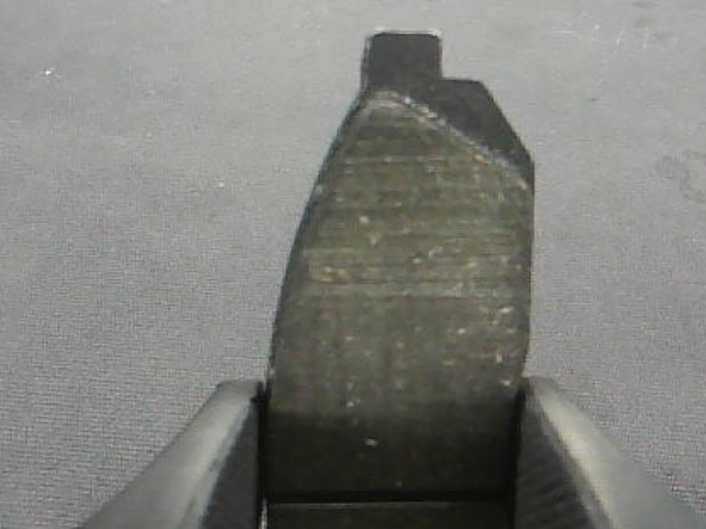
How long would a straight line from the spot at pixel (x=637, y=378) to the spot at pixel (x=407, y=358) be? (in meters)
0.312
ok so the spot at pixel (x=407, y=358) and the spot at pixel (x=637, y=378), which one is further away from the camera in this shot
spot at pixel (x=637, y=378)
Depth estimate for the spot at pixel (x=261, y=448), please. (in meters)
0.117
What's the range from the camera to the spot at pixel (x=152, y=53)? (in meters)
0.613
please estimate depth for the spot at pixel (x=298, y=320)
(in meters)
0.117
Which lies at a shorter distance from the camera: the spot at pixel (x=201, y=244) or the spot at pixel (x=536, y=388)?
spot at pixel (x=536, y=388)
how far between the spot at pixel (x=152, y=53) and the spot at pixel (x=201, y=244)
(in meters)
0.211
